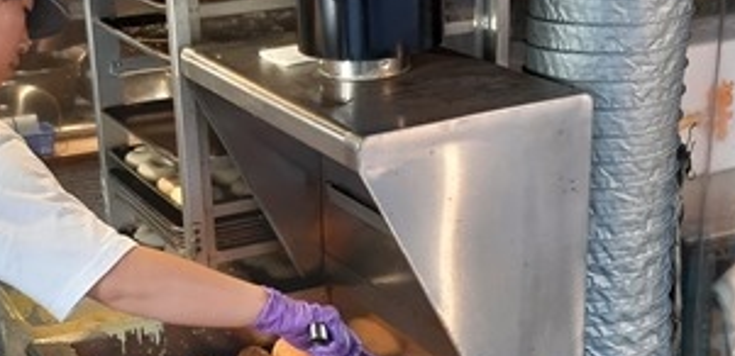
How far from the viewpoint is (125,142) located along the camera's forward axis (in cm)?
268

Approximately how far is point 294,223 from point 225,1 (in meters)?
0.44

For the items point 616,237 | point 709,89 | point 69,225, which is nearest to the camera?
point 69,225

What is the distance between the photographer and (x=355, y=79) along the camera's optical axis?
1.80m

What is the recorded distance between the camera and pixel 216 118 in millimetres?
2120

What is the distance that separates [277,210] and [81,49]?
1.89 m

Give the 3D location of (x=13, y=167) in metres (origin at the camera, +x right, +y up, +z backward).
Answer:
(-0.46, 0.01, -1.55)

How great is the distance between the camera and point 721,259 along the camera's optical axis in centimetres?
231

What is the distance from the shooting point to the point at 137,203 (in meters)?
2.52

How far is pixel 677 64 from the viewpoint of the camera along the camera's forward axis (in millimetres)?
1826

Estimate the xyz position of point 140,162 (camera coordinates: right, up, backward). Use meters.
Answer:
(-0.48, 0.03, -2.55)

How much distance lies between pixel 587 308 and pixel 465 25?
1.97 feet

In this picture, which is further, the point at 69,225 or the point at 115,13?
the point at 115,13

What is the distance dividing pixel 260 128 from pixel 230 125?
63 mm

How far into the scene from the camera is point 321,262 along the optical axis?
2307mm

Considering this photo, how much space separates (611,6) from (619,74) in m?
0.10

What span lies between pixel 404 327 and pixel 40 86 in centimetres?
221

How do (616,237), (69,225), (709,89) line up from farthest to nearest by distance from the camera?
(709,89) → (616,237) → (69,225)

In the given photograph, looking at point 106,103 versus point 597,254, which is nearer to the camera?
point 597,254

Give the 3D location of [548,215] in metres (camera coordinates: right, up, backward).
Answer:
(0.25, -0.05, -1.72)

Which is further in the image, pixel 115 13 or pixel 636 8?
pixel 115 13

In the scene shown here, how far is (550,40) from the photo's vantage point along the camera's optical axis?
184 cm

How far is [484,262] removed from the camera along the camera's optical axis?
167 centimetres
